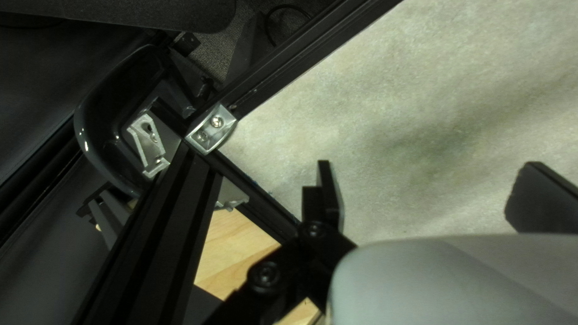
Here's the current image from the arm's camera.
How far does pixel (x=337, y=236) lie from the point of view of this shot?
Options: 15 inches | 8 inches | 4 inches
=> 4 inches
What is the Euclidean distance between pixel (x=552, y=289) and pixel (x=246, y=176)?
Options: 5 inches | 8 inches
=> 8 inches
what is distance of pixel (x=430, y=172) to the camera
Options: 5 inches | 10 inches
=> 10 inches
By how much does the camera's distance to pixel (x=246, y=176) exceed its distance to pixel (x=428, y=310)?
Options: 14 inches | 4 inches | 8 inches | 2 inches
=> 8 inches
what depth is pixel (x=552, y=289) at
Options: 2 inches | 4 inches | 3 inches
=> 3 inches
Please estimate how far pixel (x=430, y=172) lies from pixel (x=366, y=284).
Options: 8 inches | 15 inches
=> 8 inches
What's the depth to pixel (x=366, y=284)?
Options: 5 inches | 3 inches
=> 3 inches
Quick one: depth of pixel (x=533, y=160)?
Options: 10 inches | 7 inches | 14 inches | 5 inches
=> 10 inches
